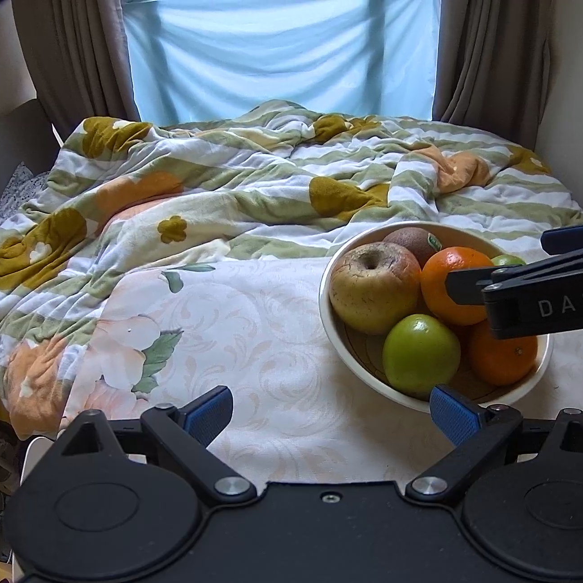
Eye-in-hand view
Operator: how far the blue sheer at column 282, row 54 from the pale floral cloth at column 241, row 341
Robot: Just about 131.4 cm.
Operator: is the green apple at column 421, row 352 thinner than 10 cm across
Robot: yes
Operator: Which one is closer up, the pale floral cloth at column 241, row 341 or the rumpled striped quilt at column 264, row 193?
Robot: That would be the pale floral cloth.
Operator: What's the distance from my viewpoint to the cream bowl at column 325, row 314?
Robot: It's 24.1 cm away.
